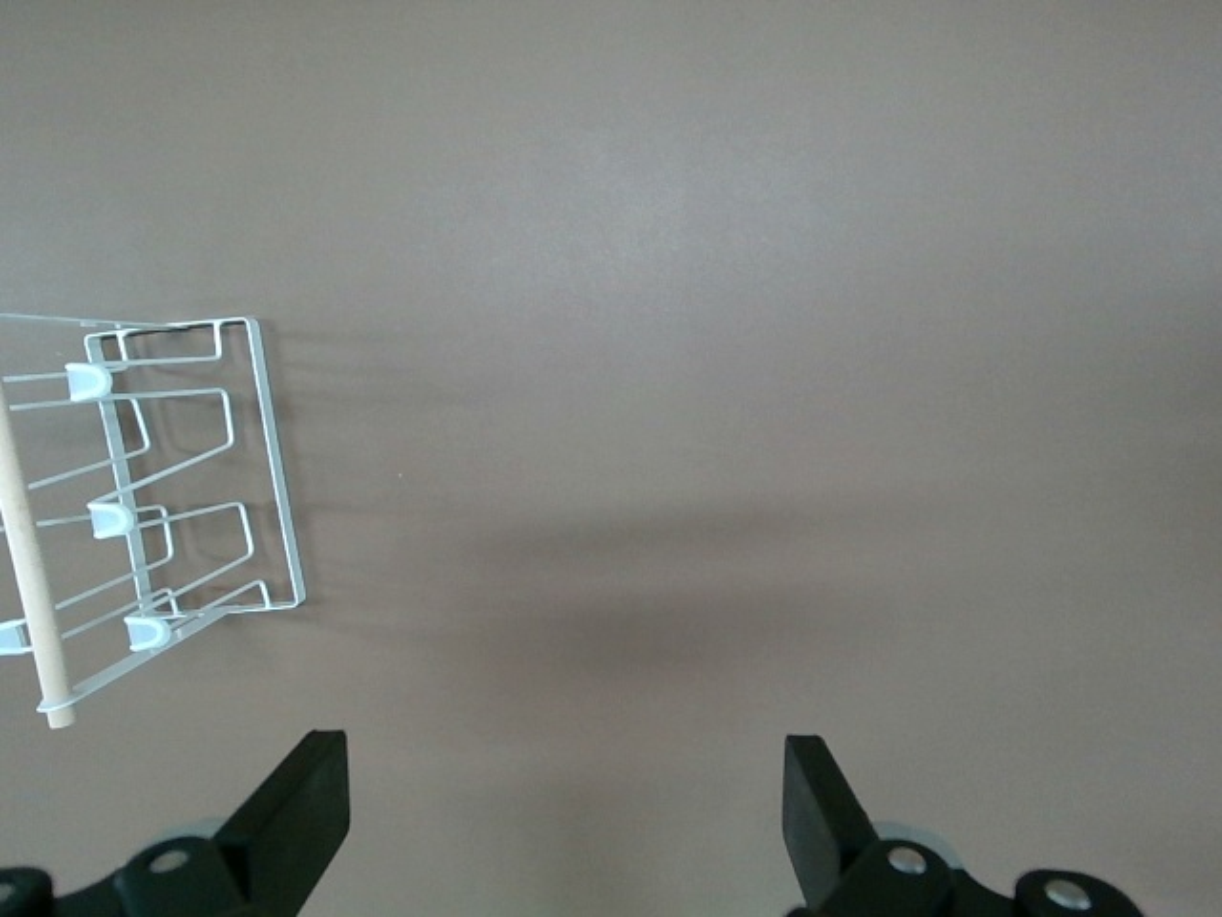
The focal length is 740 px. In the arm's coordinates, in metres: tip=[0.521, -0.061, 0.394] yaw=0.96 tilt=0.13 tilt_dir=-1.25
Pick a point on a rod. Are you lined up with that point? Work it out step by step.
Rod: pixel (29, 574)
Where the gripper would land: (643, 448)
Gap right in the image ≈ -0.343 m
Gap up in the image ≈ -0.039 m
Image right, in the arm's axes = (cos(yaw), sin(yaw)) = (cos(0.96), sin(0.96)) = (0.574, 0.819)
Image up, in the arm's axes = (-sin(yaw), cos(yaw)) = (-0.819, 0.574)
Move = gap right × image right + gap up × image up = -0.343 × (0.574, 0.819) + (-0.039) × (-0.819, 0.574) = (-0.165, -0.303) m
Goal = tip + move = (0.521, -0.061) + (-0.165, -0.303) = (0.356, -0.364) m
Distance to move = √((-0.165)² + (-0.303)²) = 0.345 m
Lined up (within 0.02 m)? 0.345 ≥ 0.02, so no
